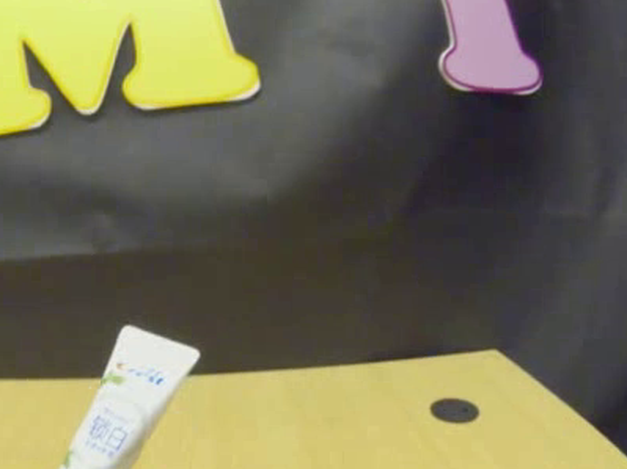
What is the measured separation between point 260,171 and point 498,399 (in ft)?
1.20

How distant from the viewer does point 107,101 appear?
51.8 centimetres

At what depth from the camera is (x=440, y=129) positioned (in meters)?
0.55

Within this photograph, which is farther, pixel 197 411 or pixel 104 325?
pixel 104 325

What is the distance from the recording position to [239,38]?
1.719 feet

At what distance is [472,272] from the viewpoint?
23.14 inches

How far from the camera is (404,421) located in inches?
17.63

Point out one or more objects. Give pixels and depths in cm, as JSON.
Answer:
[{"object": "toothpaste", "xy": [115, 443], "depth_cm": 19.9}]

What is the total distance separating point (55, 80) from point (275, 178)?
28.2 centimetres

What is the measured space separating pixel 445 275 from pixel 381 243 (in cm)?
9.3

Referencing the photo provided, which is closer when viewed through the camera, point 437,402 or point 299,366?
point 437,402

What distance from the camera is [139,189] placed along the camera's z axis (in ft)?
1.70

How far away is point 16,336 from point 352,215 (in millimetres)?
430

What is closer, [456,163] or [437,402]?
[437,402]

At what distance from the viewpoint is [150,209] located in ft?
1.71

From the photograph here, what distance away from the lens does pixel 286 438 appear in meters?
0.42

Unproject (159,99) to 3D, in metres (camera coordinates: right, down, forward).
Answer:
(-0.155, -0.172, 0.521)

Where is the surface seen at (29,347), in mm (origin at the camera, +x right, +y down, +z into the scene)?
(-339, 154, 523)
